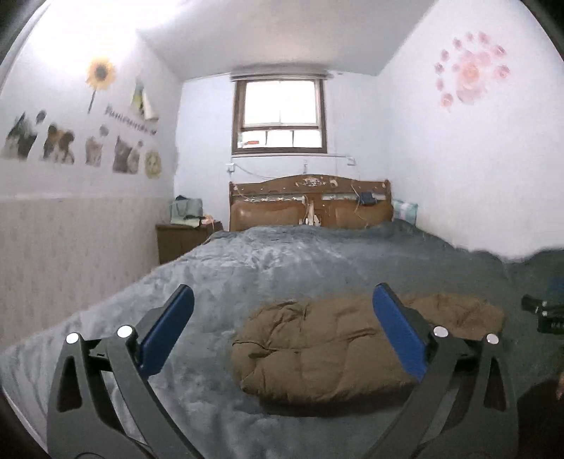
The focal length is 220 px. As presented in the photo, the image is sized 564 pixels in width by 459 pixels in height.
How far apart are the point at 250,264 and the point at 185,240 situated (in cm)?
123.8

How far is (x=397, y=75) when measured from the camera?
1.655m

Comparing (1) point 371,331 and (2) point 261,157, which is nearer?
(1) point 371,331

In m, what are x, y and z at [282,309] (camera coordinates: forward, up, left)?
(0.437, -0.174, -0.002)

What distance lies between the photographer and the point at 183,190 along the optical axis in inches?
93.02

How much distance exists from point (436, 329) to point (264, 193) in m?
2.313

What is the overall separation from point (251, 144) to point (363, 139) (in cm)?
130.1

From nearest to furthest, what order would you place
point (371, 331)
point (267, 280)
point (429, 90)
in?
point (371, 331) → point (267, 280) → point (429, 90)

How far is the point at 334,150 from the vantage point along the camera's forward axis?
2285mm

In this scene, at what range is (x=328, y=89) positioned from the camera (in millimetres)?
2213

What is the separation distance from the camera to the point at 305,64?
6.824 feet

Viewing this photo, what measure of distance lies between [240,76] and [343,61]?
4.140ft

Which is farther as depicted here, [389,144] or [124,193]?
[389,144]

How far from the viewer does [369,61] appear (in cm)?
184.5

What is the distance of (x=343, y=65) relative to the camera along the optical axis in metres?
2.033

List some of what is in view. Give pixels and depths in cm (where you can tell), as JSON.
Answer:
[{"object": "brown padded jacket", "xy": [328, 350], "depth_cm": 28.7}, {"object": "grey bed cover", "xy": [282, 268], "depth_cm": 100.0}, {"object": "wooden headboard", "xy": [310, 205], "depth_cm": 223.9}, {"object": "window", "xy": [280, 113]}, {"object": "brown nightstand", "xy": [183, 240], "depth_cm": 201.4}]

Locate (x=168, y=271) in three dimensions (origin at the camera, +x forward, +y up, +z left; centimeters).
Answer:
(86.8, -20.0, 50.7)

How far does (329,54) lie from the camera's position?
72.11 inches
